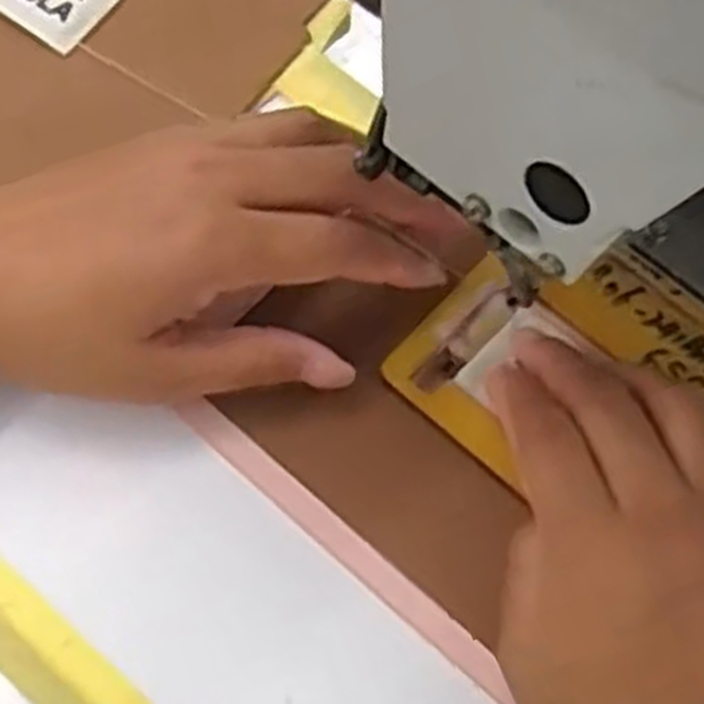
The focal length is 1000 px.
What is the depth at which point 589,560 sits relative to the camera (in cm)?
26.3

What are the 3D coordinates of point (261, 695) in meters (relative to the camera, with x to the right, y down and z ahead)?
(-0.027, 0.103, 0.286)

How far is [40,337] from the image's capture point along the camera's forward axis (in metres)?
0.290

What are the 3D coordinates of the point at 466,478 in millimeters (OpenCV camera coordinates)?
(37, 42, 325)

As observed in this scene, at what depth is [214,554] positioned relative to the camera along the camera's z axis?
11.91 inches

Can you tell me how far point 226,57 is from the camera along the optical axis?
38.5 centimetres

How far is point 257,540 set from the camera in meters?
0.306

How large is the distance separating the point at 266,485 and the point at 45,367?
0.077 m

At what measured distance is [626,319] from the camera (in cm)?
34.5

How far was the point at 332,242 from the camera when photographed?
0.300 m

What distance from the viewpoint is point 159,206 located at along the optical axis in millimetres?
284

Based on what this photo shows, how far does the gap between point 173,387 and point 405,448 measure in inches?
3.10

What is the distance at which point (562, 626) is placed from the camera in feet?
0.856

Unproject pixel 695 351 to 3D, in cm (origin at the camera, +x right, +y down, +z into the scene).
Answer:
(11.2, 0.2, 34.1)
